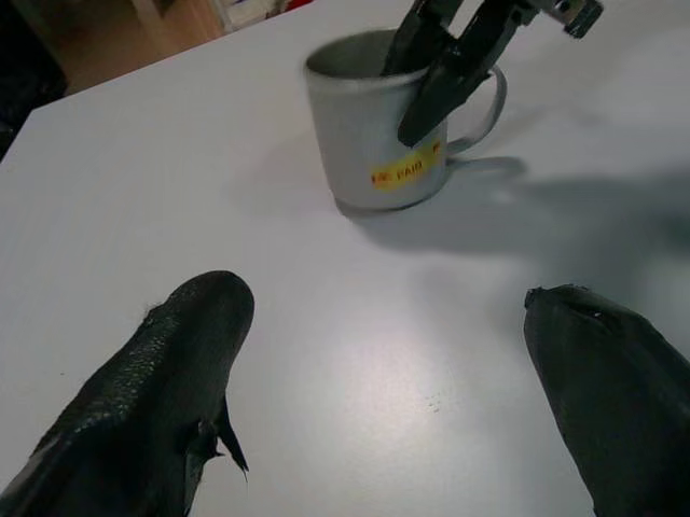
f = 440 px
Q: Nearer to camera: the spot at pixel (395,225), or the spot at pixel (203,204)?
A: The spot at pixel (395,225)
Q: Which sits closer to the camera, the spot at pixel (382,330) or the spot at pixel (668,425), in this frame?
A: The spot at pixel (668,425)
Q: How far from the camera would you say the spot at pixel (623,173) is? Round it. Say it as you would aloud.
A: Twenty-five centimetres
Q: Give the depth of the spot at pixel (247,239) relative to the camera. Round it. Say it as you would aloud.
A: Twenty-nine centimetres
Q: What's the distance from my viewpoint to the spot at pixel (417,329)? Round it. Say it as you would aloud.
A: Twenty-two centimetres
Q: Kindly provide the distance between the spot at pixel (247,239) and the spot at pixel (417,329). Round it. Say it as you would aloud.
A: Thirteen centimetres
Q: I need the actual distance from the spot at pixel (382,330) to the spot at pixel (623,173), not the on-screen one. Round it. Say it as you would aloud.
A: Sixteen centimetres
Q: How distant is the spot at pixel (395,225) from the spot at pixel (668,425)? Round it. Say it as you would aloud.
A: Twenty centimetres
